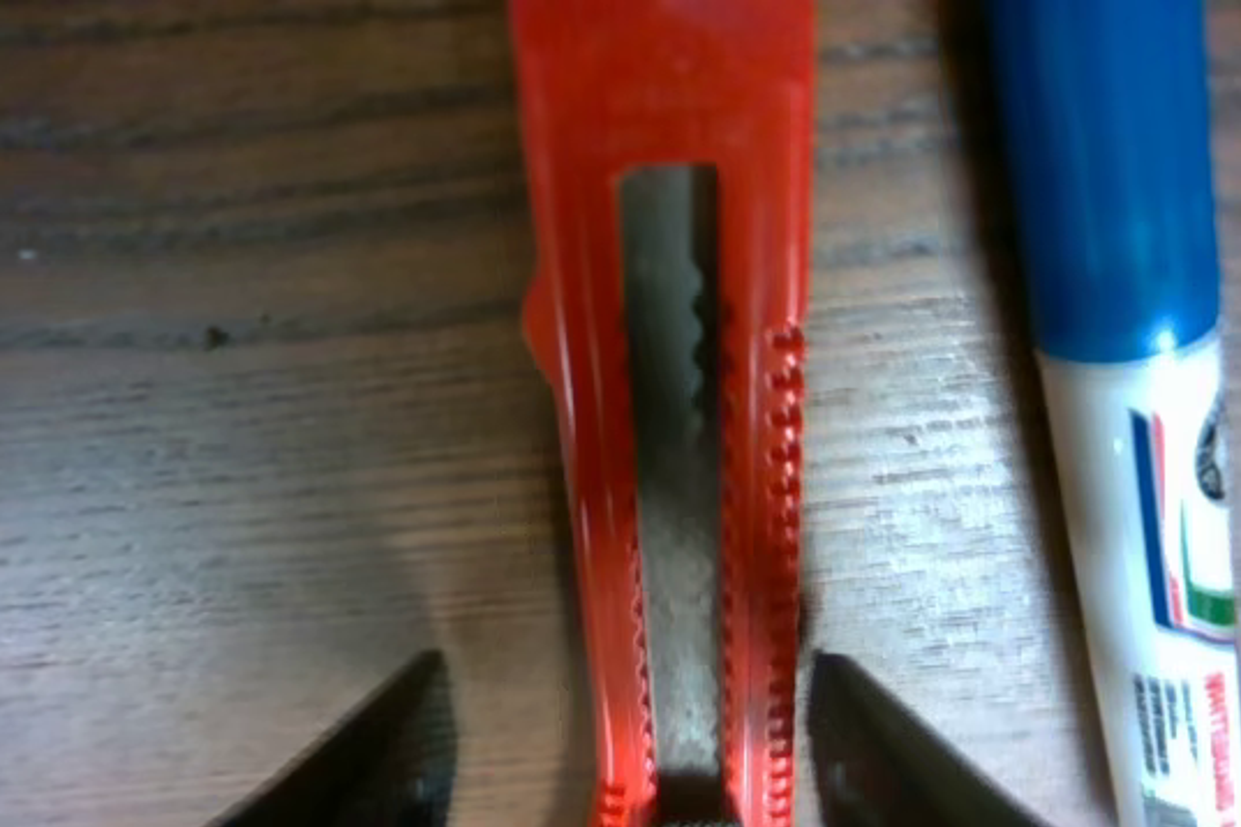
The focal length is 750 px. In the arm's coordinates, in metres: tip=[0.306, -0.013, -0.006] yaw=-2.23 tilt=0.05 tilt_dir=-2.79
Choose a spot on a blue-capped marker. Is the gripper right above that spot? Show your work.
Blue-capped marker: pixel (1101, 58)
Where the gripper would land: (634, 688)
Gap right in the image ≈ 0.036 m
Gap up in the image ≈ 0.072 m
Image right, in the arm's axes = (cos(yaw), sin(yaw)) = (cos(-2.23), sin(-2.23)) = (-0.612, -0.790)
Image up, in the arm's axes = (-sin(yaw), cos(yaw)) = (0.790, -0.612)
Move = gap right × image right + gap up × image up = 0.036 × (-0.612, -0.790) + 0.072 × (0.790, -0.612) = (0.035, -0.073) m
Goal = tip + move = (0.306, -0.013) + (0.035, -0.073) = (0.341, -0.086) m
Distance to move = √(0.035² + (-0.073)²) = 0.081 m
Lined up (within 0.02 m)? 0.081 ≥ 0.02, so no
